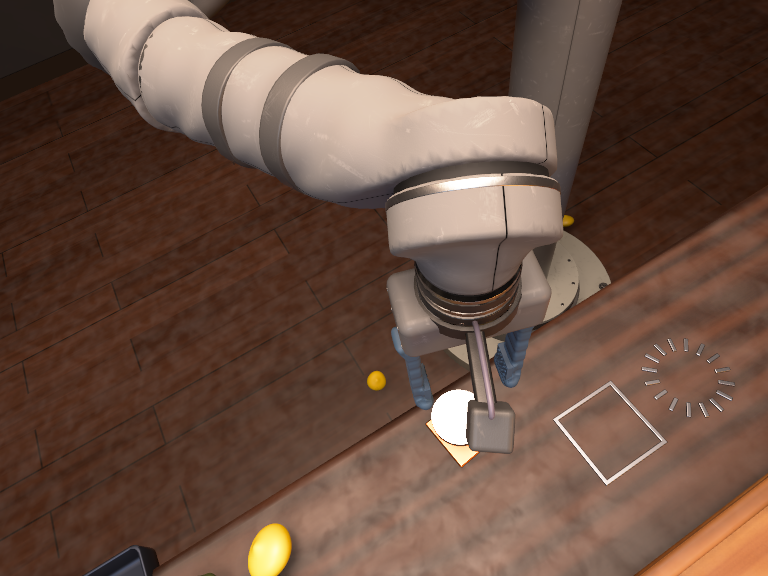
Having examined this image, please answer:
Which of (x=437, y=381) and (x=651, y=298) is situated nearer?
(x=651, y=298)

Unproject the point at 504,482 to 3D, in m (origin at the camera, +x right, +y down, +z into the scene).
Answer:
(0.135, 0.218, 0.571)

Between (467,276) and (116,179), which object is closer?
(467,276)

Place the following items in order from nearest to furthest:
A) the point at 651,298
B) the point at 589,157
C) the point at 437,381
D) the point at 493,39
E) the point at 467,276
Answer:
the point at 467,276 → the point at 651,298 → the point at 437,381 → the point at 589,157 → the point at 493,39

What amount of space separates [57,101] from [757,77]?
9.589ft

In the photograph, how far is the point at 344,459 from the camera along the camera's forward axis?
1.989 ft

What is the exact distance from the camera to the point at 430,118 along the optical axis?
21.6 cm

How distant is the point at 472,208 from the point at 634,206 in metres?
1.644

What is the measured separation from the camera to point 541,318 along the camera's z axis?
1.110 ft

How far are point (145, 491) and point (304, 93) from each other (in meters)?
1.409

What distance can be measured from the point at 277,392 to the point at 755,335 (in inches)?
45.55

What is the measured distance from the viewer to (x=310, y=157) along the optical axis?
260 millimetres

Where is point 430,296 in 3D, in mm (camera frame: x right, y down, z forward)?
(27, 5, 297)

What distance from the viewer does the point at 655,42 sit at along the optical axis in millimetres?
2048

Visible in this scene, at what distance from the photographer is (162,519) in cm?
131.7

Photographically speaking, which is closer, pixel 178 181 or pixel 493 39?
pixel 178 181

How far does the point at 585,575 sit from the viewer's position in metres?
0.515

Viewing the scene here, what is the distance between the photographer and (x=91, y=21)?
348 mm

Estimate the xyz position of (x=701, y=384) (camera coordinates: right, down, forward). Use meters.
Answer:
(0.373, 0.113, 0.600)

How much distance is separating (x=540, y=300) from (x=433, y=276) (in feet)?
0.279

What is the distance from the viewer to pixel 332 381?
145.8cm

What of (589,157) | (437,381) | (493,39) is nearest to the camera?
(437,381)

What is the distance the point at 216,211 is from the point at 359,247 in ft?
1.888
